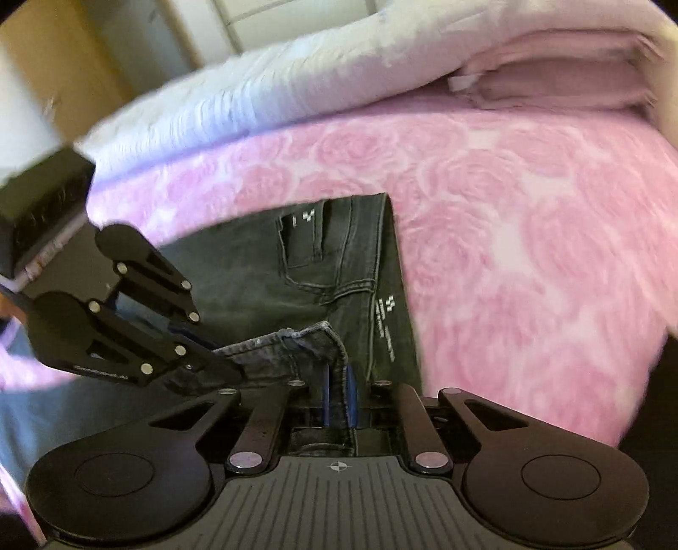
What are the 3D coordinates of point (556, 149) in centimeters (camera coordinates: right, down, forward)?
(31.9, -20.6, 31.4)

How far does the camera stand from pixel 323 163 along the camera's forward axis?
1.347 feet

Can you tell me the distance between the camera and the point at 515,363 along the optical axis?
212 mm

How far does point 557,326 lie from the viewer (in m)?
0.21

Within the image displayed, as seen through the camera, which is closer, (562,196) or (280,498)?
(280,498)

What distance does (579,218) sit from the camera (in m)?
0.25

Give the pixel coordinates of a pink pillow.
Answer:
(564, 81)

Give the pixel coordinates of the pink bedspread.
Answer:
(530,237)

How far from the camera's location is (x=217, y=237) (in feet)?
1.22

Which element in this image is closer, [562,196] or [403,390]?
[403,390]

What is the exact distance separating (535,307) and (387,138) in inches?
12.46

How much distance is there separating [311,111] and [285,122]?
0.180ft

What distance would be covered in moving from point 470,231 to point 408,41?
354mm

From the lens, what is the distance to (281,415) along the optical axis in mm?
75

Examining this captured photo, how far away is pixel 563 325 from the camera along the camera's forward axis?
0.21 metres

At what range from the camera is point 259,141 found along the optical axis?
1.673ft

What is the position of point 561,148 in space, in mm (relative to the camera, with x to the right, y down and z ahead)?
(329, -209, 311)

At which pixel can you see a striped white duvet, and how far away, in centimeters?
(263, 93), 47.2 centimeters

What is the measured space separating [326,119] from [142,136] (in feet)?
1.56

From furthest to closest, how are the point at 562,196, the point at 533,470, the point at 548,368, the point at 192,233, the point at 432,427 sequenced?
the point at 192,233 → the point at 562,196 → the point at 548,368 → the point at 432,427 → the point at 533,470
